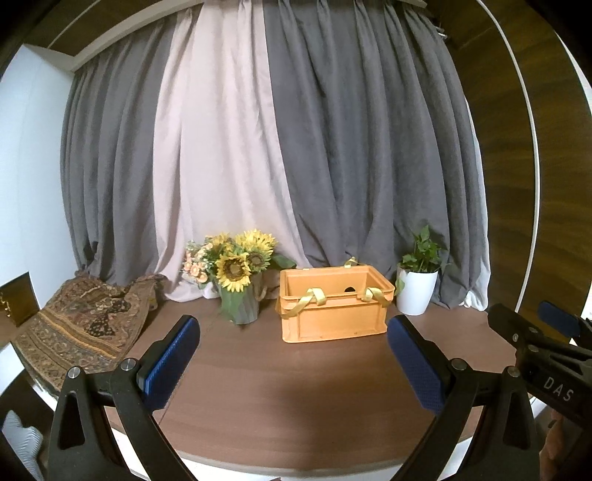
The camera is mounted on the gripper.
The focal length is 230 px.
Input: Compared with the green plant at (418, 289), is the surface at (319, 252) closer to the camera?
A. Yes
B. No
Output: B
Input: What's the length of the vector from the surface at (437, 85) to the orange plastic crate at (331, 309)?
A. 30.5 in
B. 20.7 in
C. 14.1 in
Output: A
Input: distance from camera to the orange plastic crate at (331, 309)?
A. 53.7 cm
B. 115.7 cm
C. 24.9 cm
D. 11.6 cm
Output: A
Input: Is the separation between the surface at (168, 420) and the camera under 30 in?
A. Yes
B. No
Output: A
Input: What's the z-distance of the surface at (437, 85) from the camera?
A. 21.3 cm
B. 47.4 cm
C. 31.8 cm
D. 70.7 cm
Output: B
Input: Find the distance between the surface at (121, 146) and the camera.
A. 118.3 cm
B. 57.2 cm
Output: B
